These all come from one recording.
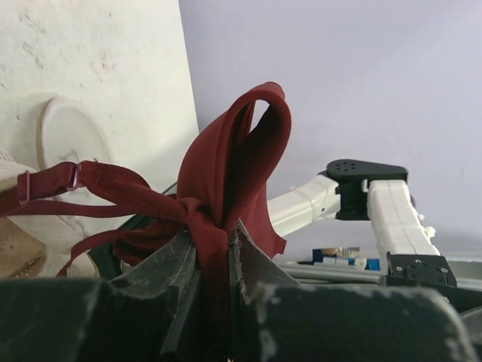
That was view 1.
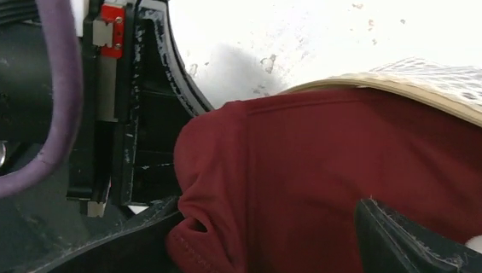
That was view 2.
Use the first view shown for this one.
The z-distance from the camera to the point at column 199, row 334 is 0.09 m.
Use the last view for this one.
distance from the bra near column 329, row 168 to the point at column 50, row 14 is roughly 0.10 m
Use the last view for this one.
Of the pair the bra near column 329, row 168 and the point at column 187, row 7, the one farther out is the point at column 187, row 7.
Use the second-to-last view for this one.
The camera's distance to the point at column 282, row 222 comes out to 0.50 m.
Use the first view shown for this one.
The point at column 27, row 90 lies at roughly 0.32 m from the camera.
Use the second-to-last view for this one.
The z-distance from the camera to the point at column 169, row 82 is 0.59 m.
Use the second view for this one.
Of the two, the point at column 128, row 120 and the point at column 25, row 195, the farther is the point at column 25, row 195.
